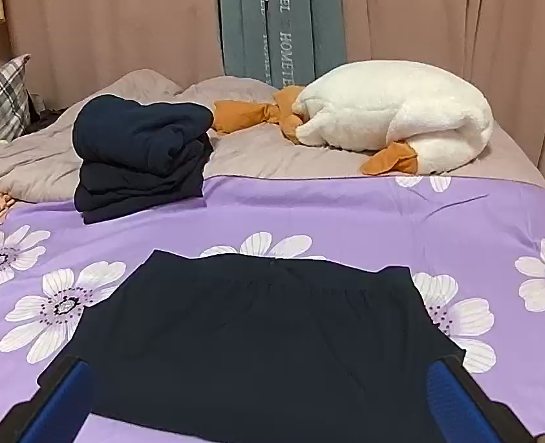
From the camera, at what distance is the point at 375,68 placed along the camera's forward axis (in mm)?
834

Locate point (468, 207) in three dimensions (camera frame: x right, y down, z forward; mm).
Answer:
(384, -32, 714)

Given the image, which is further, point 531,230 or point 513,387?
point 531,230

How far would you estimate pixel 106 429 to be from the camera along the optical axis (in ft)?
1.316

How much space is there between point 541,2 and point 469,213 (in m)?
0.973

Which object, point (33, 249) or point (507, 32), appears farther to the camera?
point (507, 32)

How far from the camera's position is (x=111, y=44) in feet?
4.481

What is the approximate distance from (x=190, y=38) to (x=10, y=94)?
0.693 metres

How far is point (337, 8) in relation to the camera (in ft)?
3.889

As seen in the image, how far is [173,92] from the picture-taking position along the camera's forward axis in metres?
1.405

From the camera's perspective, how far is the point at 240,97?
3.951ft

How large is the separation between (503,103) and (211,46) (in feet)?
3.557

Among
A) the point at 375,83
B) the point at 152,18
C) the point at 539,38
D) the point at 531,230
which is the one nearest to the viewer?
the point at 531,230

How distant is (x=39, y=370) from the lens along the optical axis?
0.476 metres

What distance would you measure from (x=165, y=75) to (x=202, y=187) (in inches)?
33.21

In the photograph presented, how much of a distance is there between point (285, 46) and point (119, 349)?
1172mm

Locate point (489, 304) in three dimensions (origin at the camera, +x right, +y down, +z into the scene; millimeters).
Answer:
(335, 123, 537)

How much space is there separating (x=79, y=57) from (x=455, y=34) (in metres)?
1.425

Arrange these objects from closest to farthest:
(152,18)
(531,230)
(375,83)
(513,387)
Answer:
1. (513,387)
2. (531,230)
3. (375,83)
4. (152,18)

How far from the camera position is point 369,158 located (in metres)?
0.861

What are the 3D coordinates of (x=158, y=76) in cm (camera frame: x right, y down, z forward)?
(-43.4, -56.0, 141.2)

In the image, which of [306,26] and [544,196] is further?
[306,26]

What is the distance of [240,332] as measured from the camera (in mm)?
504
